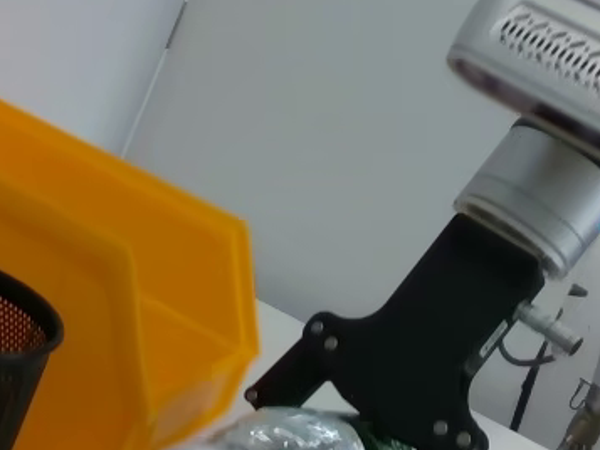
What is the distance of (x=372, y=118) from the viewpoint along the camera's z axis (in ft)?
2.82

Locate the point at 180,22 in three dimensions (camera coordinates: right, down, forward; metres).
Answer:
(-0.105, -0.179, 0.896)

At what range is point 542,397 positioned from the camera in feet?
9.01

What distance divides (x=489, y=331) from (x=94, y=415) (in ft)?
0.55

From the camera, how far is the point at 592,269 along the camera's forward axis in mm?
2742

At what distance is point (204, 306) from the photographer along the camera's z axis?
0.54m

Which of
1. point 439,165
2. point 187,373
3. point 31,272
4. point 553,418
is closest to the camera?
point 31,272

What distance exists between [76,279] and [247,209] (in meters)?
0.48

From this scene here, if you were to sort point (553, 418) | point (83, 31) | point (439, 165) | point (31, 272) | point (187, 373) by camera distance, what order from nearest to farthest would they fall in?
point (31, 272), point (187, 373), point (83, 31), point (439, 165), point (553, 418)

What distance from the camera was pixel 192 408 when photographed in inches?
18.89

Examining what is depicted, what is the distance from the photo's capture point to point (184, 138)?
35.59 inches

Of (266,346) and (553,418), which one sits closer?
(266,346)

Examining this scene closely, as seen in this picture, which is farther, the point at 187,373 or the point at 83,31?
the point at 83,31

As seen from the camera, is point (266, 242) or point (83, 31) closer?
point (83, 31)

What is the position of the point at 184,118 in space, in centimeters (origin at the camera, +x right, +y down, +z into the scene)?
(-10.3, -9.5, 90.2)

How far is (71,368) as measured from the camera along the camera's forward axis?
42.3cm

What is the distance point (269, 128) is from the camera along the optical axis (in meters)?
0.88

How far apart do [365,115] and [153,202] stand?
35.6 cm

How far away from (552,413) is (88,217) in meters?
2.38

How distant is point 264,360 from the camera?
72.1cm

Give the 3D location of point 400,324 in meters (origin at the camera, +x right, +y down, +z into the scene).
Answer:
(0.043, 0.043, 0.443)

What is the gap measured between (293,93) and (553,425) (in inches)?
82.16

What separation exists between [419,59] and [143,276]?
0.39 metres
